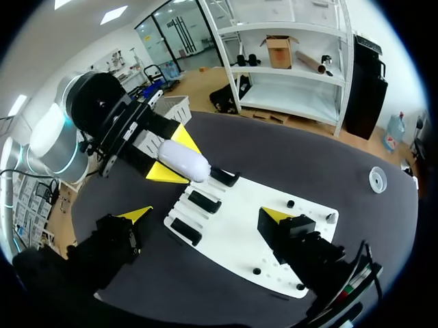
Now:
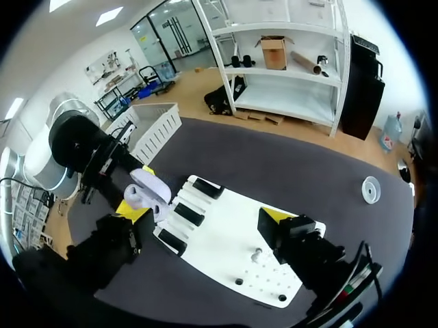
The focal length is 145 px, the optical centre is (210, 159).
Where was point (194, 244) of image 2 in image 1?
[208, 234]
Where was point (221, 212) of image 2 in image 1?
[236, 200]
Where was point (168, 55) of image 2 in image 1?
[173, 54]
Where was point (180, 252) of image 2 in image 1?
[194, 242]
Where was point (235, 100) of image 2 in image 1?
[240, 98]
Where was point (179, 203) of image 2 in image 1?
[193, 191]
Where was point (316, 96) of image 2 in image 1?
[320, 96]
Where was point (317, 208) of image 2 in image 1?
[328, 195]
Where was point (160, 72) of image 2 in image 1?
[165, 71]
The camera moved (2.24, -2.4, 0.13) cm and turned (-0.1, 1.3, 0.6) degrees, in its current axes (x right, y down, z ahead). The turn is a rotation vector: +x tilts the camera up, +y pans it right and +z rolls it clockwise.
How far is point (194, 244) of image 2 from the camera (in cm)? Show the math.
In image 1: (208, 234)
Lens distortion: too large to triangulate
Depth by eye ≈ 22.5 cm
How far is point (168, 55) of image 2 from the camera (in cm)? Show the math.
In image 1: (173, 54)
Lens distortion: too large to triangulate
Depth by eye ≈ 314.5 cm
